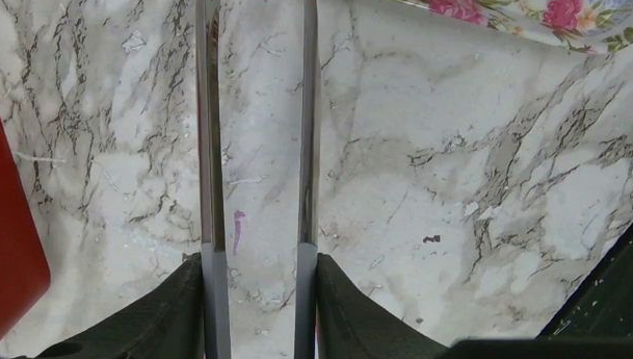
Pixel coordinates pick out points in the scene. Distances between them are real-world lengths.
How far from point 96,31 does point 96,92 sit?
0.03m

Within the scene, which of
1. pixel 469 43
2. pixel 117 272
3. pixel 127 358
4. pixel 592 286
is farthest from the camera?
pixel 592 286

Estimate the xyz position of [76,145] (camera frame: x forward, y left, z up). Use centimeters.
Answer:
(22.4, 12.4, 1.8)

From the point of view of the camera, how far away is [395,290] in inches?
10.24

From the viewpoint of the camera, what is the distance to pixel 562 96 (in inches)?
9.11

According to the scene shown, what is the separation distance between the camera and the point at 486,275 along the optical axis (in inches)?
10.25

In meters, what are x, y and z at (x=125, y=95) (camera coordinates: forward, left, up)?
(0.218, 0.095, 0.042)

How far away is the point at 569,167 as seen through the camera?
0.24m

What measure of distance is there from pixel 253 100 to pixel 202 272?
11.8cm

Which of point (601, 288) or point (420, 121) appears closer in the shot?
point (420, 121)

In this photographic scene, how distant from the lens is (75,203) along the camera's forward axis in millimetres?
233

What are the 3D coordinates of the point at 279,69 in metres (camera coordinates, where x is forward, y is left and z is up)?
(0.219, 0.018, 0.053)

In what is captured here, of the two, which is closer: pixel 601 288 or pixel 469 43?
pixel 469 43

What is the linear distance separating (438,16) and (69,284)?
243 mm

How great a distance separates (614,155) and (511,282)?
0.09m

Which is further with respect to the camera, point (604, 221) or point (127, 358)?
point (604, 221)

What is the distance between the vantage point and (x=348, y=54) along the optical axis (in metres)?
0.22

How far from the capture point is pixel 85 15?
206 mm

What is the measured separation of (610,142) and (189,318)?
0.23 meters

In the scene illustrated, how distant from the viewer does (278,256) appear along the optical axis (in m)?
0.25

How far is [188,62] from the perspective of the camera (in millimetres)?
215

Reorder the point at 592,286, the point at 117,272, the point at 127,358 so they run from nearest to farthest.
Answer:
1. the point at 127,358
2. the point at 117,272
3. the point at 592,286
